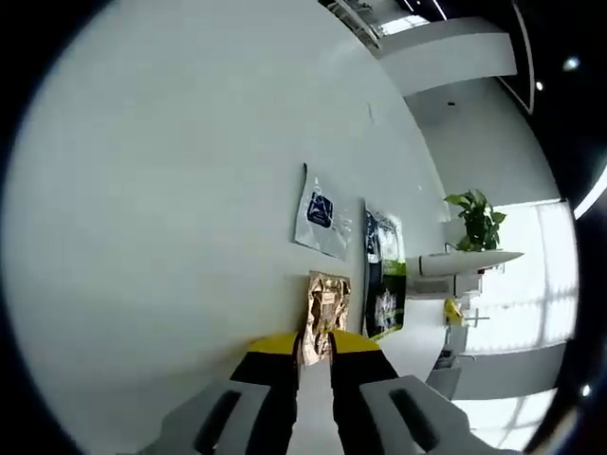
Tell me how far into the scene pixel 456,236 sits, measured from the camera.
Answer:
roughly 81.3 centimetres
i need the depth for pixel 361,141
Answer:
roughly 22.1 centimetres
How far is pixel 249,120 from where the picture was taken?
Answer:
roughly 10.5 centimetres
Of the two, the potted plant near 480,220 and the crinkled gold foil sachet near 325,305, which one is farther back?
Answer:
the potted plant
checking depth order, the flat white sachet near 320,212 or the white table near 160,190 nearer the camera?
Answer:
the white table
How far does the camera sit from pixel 327,235?
Answer:
roughly 14.8 centimetres
How much distance separates the camera from the dark sachet near 383,284?
Answer:
roughly 20.3 centimetres
